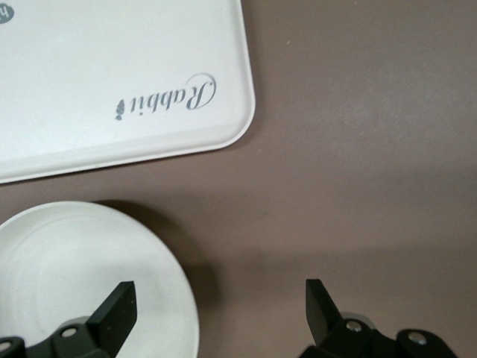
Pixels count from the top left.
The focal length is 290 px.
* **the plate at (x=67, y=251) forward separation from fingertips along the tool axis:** 8.4 centimeters
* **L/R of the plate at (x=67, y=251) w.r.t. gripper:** left
